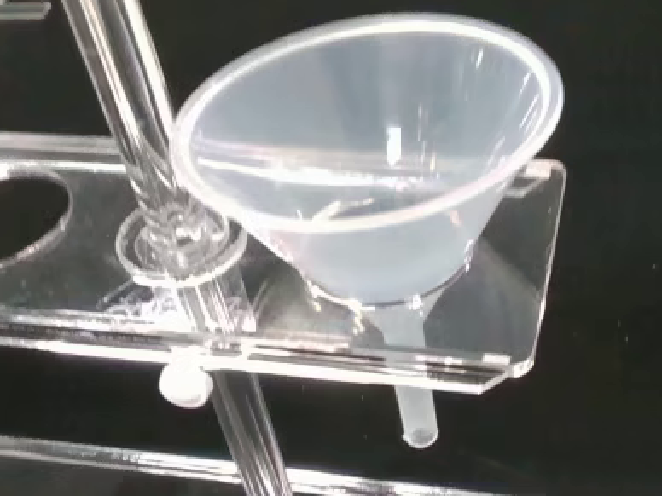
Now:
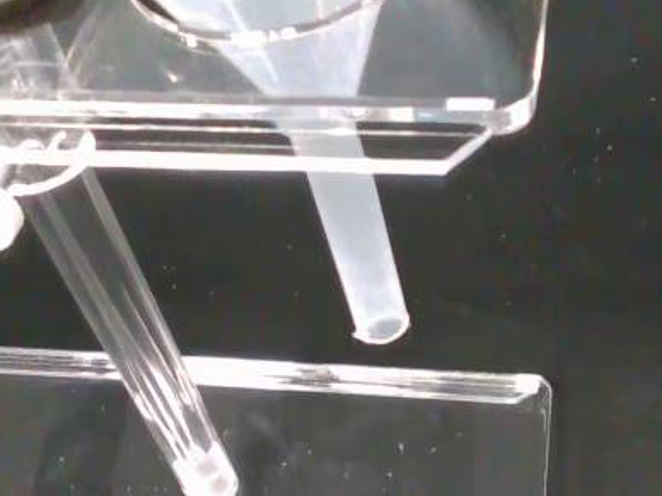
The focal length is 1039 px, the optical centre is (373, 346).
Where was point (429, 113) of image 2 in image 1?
[471, 361]
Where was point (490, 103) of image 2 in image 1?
[508, 358]
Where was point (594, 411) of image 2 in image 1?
out of view
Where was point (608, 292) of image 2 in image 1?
[612, 438]
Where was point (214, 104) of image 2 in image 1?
[344, 345]
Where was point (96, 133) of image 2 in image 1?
[277, 355]
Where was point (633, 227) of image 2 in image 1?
[636, 387]
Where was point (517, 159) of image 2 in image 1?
[548, 324]
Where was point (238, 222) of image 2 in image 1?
hidden
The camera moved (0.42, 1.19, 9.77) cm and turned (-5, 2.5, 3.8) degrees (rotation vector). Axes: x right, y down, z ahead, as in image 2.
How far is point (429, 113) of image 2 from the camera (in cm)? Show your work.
In image 1: (471, 361)
Lens distortion: small
Corrected for the turn = (471, 361) rotated by (5, -2.5, -3.8) degrees = (423, 265)
Parallax in y = 265 - 113 = 152 px
Pixels from centre = 265 - 346 = -81 px
Depth = (focal length * move down - pixels from centre * move ahead) / parallax = (1039 * 1.19 - (-81) * 9.77) / 152 = (1236.41 - (-791.37)) / 152 = 2027.78 / 152 = 13.3 cm
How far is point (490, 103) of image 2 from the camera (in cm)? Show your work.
In image 1: (508, 358)
Lens distortion: small
Corrected for the turn = (508, 358) rotated by (5, -2.5, -3.8) degrees = (460, 260)
Parallax in y = 260 - 103 = 157 px
Pixels from centre = 260 - 346 = -86 px
Depth = (focal length * move down - pixels from centre * move ahead) / parallax = (1039 * 1.19 - (-86) * 9.77) / 157 = (1236.41 - (-840.22)) / 157 = 2076.63 / 157 = 13.2 cm
